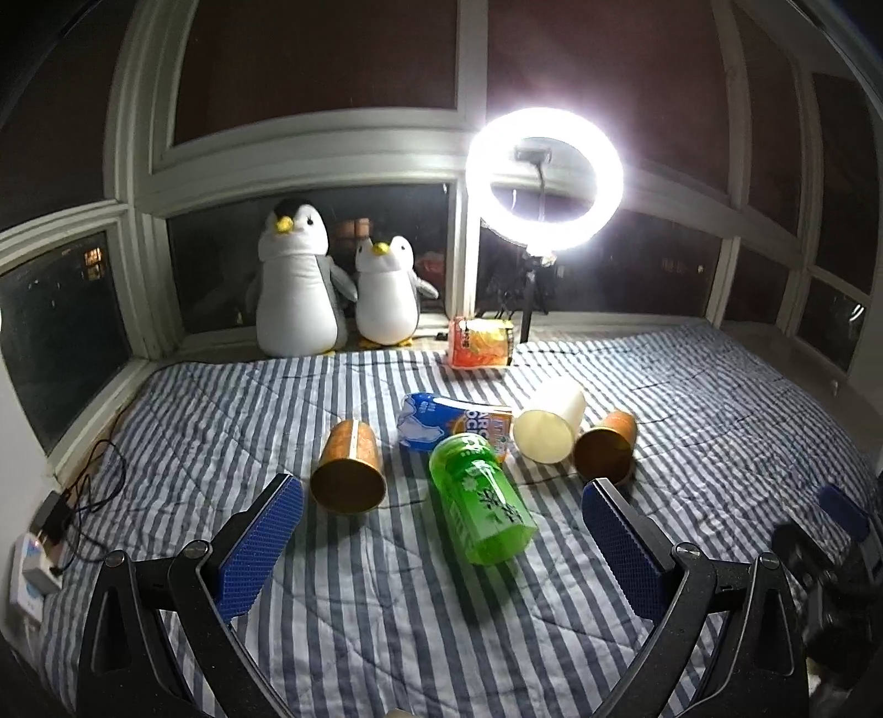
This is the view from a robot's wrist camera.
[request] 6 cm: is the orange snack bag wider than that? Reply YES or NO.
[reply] YES
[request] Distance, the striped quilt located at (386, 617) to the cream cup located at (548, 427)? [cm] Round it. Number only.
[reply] 25
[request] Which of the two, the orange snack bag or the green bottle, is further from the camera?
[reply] orange snack bag
